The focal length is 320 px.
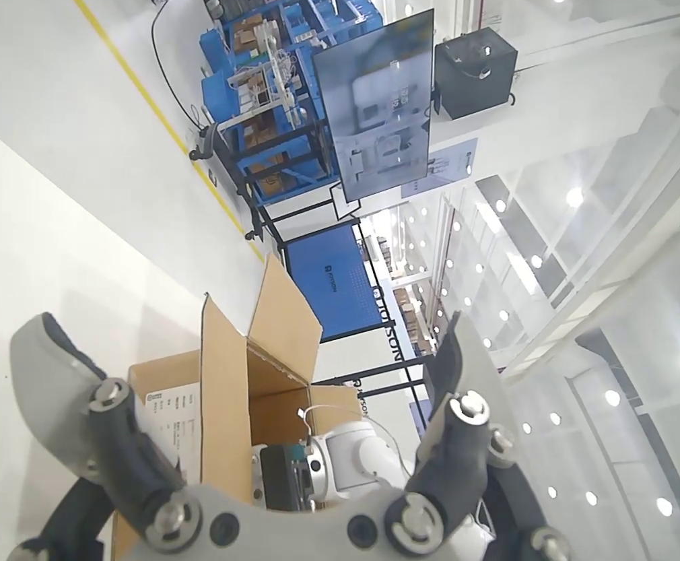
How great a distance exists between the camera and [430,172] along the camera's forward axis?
376.2cm

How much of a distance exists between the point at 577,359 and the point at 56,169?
266.21 inches

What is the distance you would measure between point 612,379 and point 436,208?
3.637 meters

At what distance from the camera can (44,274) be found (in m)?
0.284

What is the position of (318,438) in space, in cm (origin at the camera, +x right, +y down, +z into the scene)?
(-2.7, 21.2, 41.9)

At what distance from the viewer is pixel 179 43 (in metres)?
2.659

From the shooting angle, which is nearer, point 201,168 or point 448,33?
point 201,168

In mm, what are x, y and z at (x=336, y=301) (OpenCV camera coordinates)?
(-37, 240, 3715)

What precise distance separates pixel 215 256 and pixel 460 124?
9.311 feet

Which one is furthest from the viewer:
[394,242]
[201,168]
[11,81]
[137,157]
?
[394,242]

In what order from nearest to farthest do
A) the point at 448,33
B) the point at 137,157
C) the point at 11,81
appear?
the point at 11,81 < the point at 137,157 < the point at 448,33

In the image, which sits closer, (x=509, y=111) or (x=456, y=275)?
(x=509, y=111)

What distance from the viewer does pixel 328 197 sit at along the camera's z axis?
366.9 centimetres

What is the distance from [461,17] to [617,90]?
2.194m

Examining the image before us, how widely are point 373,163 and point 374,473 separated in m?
2.886

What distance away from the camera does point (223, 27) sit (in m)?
3.567

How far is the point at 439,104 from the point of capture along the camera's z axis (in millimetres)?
3519

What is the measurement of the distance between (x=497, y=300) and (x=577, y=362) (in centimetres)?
153.0

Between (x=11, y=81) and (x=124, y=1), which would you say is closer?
(x=11, y=81)

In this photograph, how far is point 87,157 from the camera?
124.9 cm

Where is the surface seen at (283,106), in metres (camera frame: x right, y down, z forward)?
(-0.556, -1.712, 3.196)

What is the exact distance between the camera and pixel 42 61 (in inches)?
44.16

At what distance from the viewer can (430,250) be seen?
6220mm
